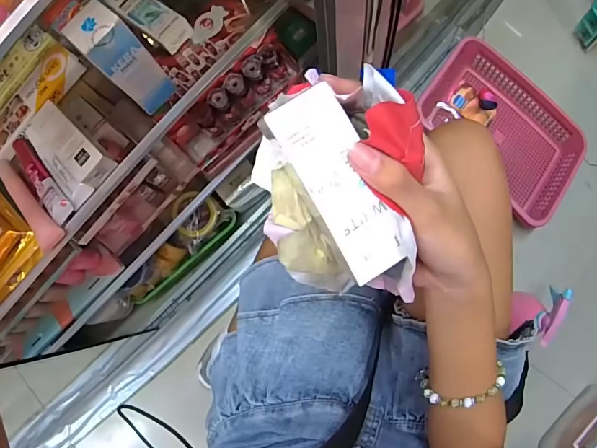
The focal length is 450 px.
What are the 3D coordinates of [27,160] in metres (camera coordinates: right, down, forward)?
(-0.254, -0.062, 0.362)

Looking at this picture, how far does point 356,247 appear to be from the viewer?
23.8 cm

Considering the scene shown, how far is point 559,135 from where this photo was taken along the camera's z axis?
0.746 m

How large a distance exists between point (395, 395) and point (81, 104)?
443 mm

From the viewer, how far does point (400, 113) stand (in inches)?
8.34

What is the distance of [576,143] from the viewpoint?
707 millimetres

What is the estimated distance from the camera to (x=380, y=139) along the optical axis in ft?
0.712

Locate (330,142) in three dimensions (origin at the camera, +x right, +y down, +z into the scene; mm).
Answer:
(18, -42, 228)

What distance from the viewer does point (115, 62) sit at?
11.10 inches

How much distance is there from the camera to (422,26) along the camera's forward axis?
80.5 centimetres

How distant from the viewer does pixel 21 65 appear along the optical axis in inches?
14.56

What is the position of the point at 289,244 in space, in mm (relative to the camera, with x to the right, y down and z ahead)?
(-5, 12, 263)

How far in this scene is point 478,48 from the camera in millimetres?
748
